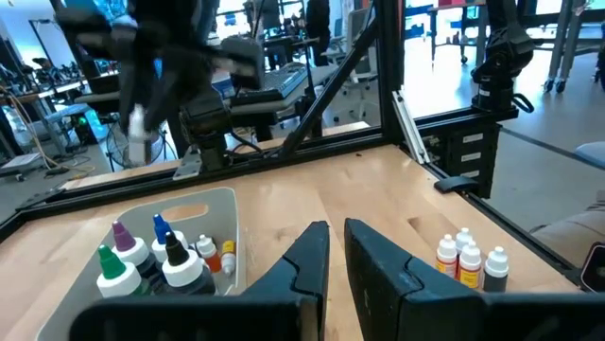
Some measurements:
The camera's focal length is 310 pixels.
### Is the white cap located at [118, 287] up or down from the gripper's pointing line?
down

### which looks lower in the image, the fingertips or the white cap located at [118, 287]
the white cap located at [118, 287]

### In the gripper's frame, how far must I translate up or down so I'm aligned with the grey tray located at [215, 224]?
138 mm down

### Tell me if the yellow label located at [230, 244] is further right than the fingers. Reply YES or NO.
NO

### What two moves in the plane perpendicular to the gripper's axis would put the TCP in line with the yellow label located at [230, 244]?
101 mm left / 150 mm down

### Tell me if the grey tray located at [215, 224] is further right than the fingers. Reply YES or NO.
NO

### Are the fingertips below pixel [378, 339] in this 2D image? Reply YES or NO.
NO

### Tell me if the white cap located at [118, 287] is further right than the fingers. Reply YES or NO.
NO

